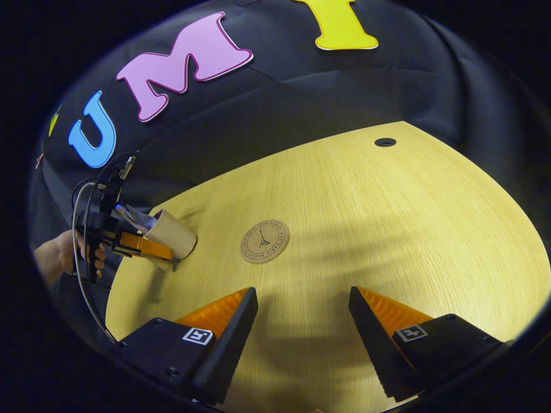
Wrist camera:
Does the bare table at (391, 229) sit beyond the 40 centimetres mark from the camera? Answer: No
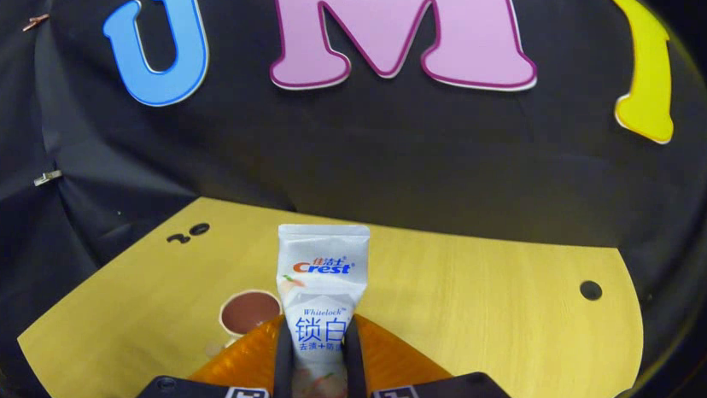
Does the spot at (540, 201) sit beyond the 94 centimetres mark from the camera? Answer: No
